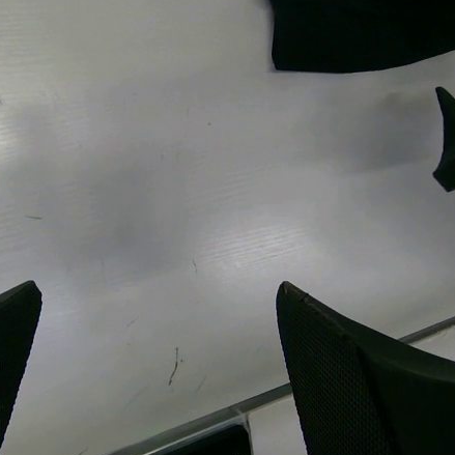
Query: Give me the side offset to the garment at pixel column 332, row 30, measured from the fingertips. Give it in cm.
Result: 14.4 centimetres right
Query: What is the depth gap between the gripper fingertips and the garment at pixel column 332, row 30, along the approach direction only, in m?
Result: 0.287 metres
